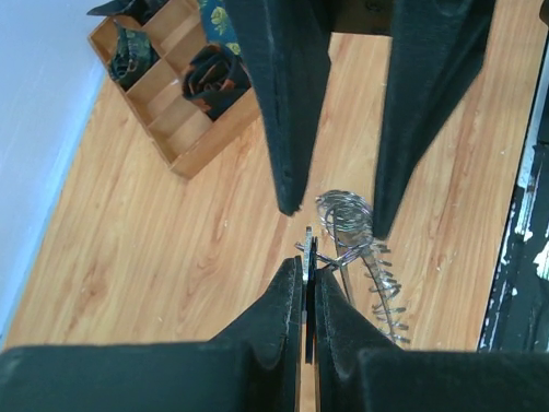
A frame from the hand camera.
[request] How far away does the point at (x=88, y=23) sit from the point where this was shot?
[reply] 79.5 cm
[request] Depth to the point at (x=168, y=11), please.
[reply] 72.4 cm
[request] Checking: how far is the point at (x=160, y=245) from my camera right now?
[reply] 65.1 cm
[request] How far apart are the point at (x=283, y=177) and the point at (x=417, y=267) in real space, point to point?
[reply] 37.8 cm
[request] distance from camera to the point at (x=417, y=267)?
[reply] 48.0 cm
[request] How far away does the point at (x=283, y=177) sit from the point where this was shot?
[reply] 14.7 cm
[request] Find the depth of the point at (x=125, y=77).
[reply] 69.2 cm
